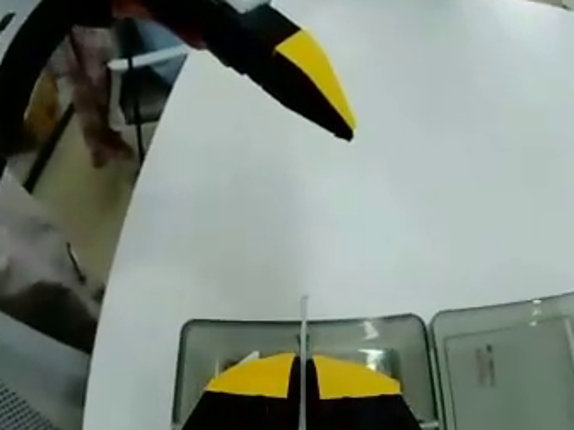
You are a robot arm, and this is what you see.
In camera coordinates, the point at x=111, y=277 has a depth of 9.1 inches.
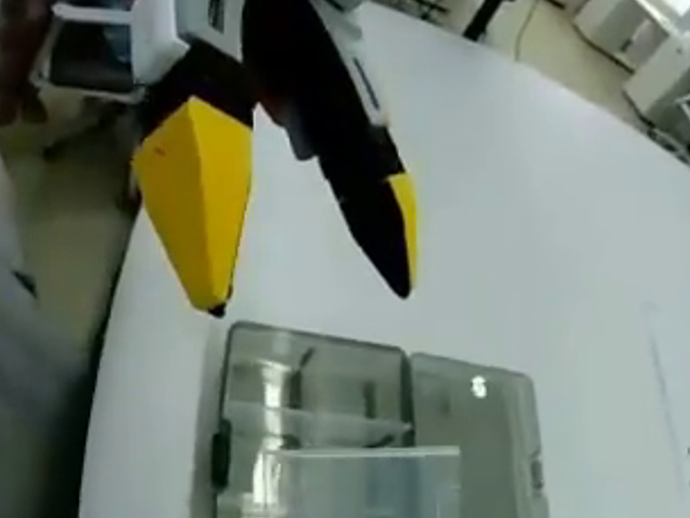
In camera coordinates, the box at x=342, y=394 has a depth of 12.5 inches.
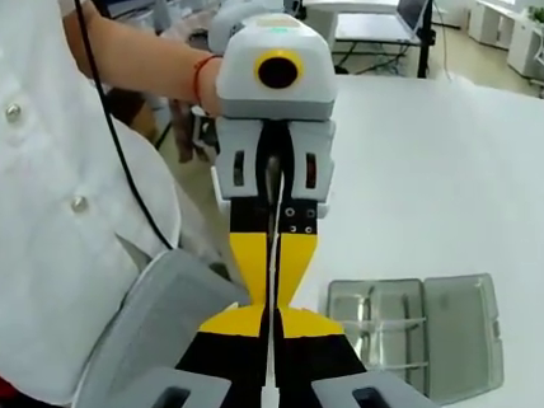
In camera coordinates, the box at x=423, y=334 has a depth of 9.6 inches.
